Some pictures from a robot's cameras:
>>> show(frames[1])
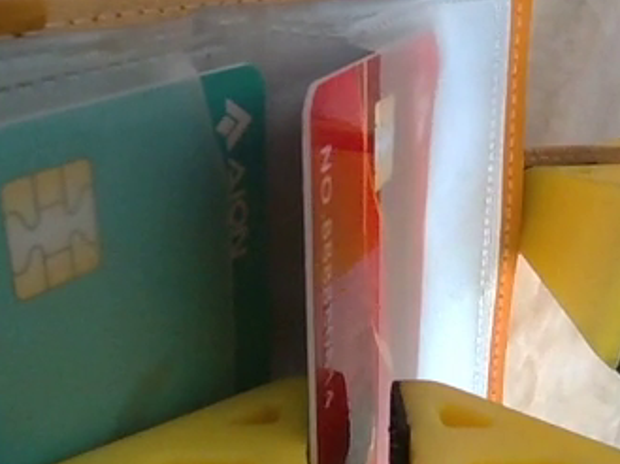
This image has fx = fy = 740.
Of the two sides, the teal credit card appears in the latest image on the left.
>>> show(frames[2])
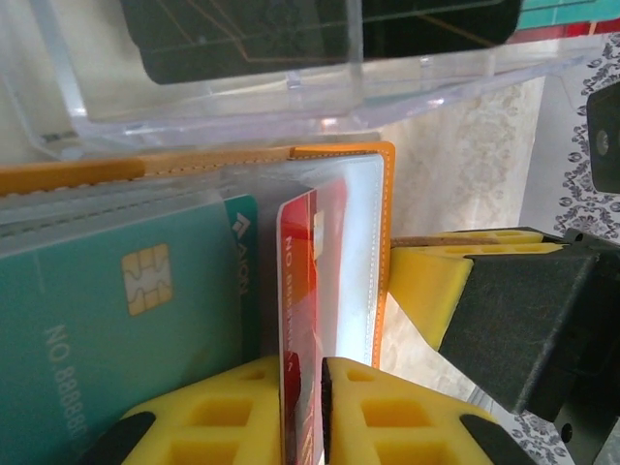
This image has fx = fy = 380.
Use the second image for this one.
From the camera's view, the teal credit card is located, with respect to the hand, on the left.
